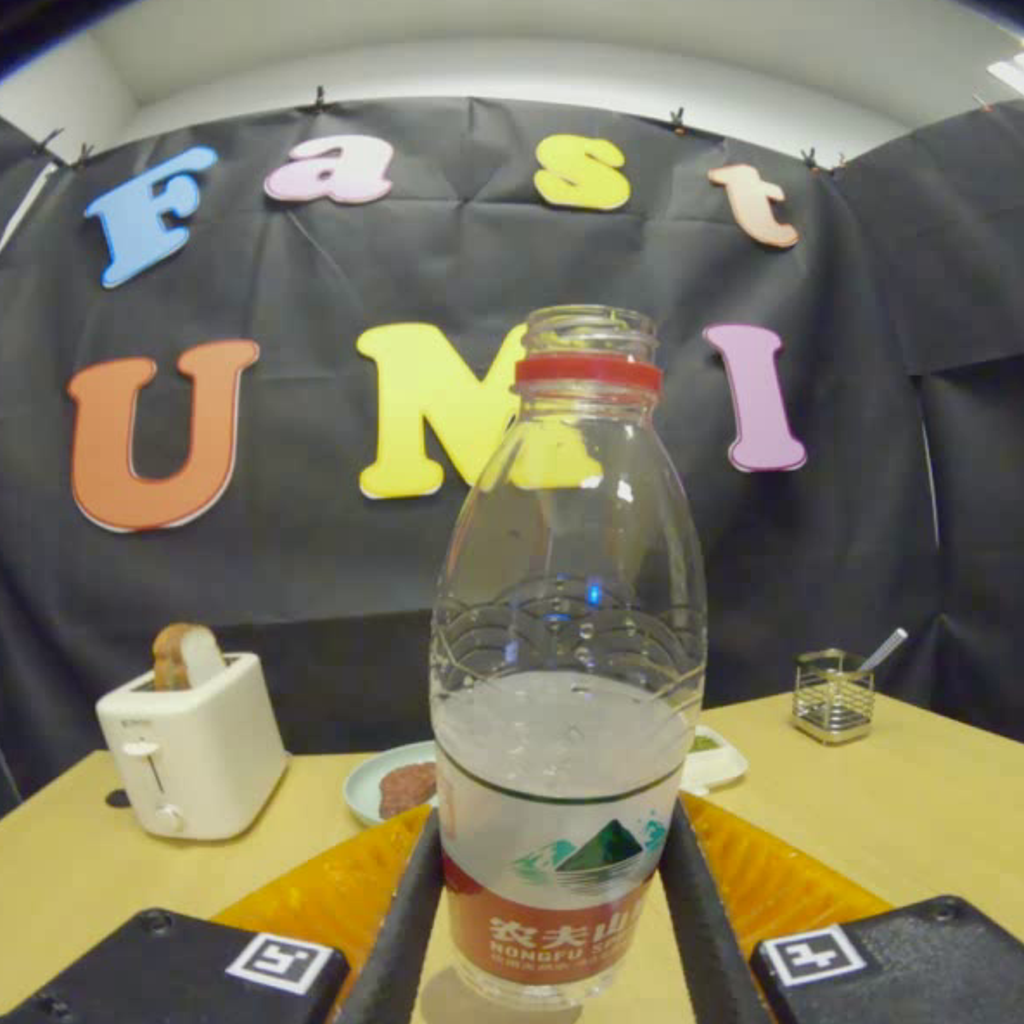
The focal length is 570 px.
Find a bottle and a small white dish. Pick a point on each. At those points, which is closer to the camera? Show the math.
Bottle: at (571, 588), depth ≈ 9.4 cm
Small white dish: at (364, 782), depth ≈ 51.4 cm
Comparison: 9.4 < 51.4
Answer: bottle
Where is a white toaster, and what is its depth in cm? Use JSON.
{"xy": [194, 739], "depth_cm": 38.5}
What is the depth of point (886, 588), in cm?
95.0
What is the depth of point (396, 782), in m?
0.474
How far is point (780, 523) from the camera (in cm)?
87.8
